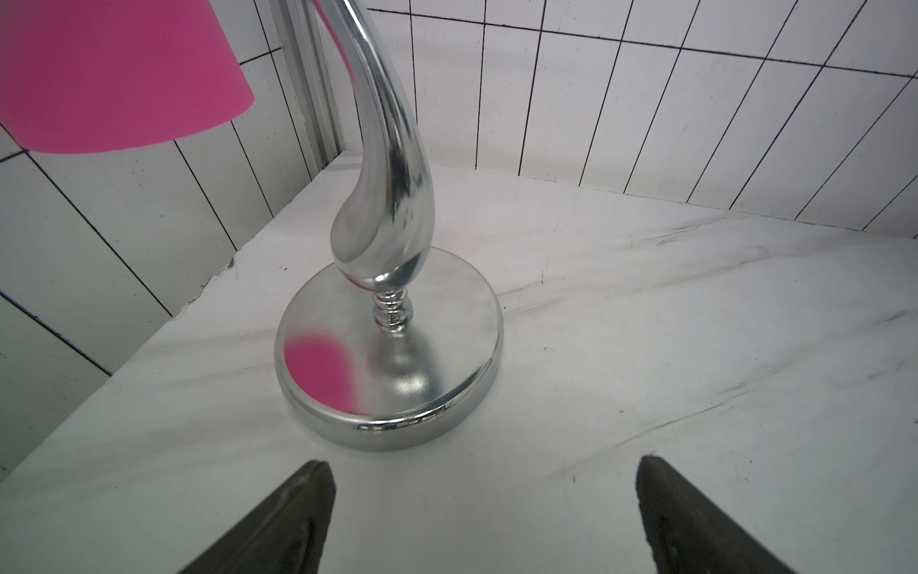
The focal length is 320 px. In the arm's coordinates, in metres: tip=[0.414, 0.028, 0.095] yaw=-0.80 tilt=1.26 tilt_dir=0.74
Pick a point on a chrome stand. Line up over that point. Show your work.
Chrome stand: pixel (393, 379)
Spot straight below the gripper: (454, 531)
Offset right in the picture ≈ -0.038 m
Offset up in the picture ≈ 0.063 m
Picture right, in the arm's axes = (cos(yaw), sin(yaw)) = (cos(-0.80), sin(-0.80)) = (0.697, -0.717)
Picture up, in the arm's axes = (-sin(yaw), cos(yaw)) = (0.717, 0.697)
Move = offset right * picture right + offset up * picture up = -0.038 * (0.697, -0.717) + 0.063 * (0.717, 0.697) = (0.019, 0.071) m
New position = tip + move = (0.414, 0.028) + (0.019, 0.071) = (0.433, 0.099) m
Length of the move = sqrt(0.019^2 + 0.071^2) = 0.073 m
Lined up already (within 0.02 m)? 0.073 >= 0.02, so no
